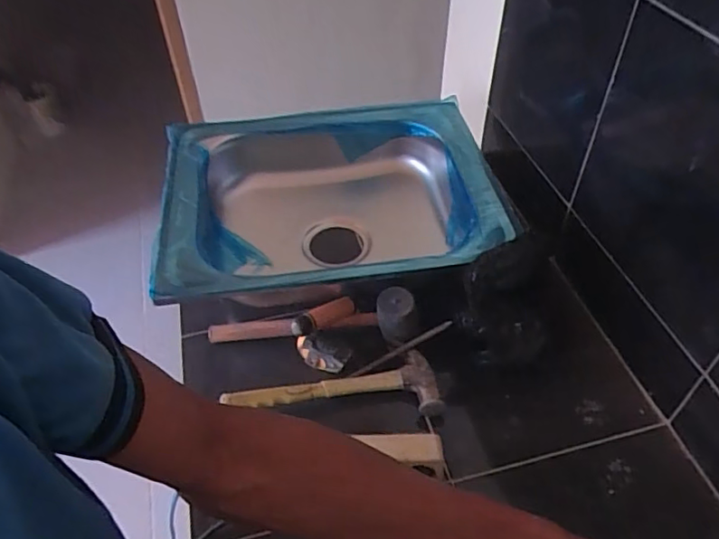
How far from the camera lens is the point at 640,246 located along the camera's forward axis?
2.554 ft

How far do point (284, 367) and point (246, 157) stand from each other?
0.432m

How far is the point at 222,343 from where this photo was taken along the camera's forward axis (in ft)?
2.661

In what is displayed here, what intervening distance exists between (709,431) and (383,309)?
16.04 inches

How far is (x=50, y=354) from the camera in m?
0.290

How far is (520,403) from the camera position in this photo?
2.356 ft

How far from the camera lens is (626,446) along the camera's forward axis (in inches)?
27.18

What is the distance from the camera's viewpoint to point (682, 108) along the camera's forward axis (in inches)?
25.35

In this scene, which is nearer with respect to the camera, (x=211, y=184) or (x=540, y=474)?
(x=540, y=474)

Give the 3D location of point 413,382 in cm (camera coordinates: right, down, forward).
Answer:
(7.1, 14.9, 73.3)

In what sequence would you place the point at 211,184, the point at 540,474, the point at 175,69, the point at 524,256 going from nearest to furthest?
the point at 540,474
the point at 524,256
the point at 211,184
the point at 175,69

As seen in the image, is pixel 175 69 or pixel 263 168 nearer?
pixel 263 168

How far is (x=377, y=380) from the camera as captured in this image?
0.737 m

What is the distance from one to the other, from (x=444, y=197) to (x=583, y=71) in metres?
0.326

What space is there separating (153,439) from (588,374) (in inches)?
22.59

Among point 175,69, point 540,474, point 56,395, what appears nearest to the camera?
point 56,395

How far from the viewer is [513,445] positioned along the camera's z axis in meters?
0.695

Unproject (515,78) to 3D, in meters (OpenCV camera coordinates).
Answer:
(0.295, -0.363, 1.061)

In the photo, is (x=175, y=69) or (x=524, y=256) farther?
(x=175, y=69)

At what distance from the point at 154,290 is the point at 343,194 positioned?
45.0cm

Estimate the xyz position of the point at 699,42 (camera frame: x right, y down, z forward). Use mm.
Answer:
(358, -239, 589)

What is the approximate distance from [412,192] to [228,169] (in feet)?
1.111

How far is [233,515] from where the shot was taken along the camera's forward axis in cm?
36.5
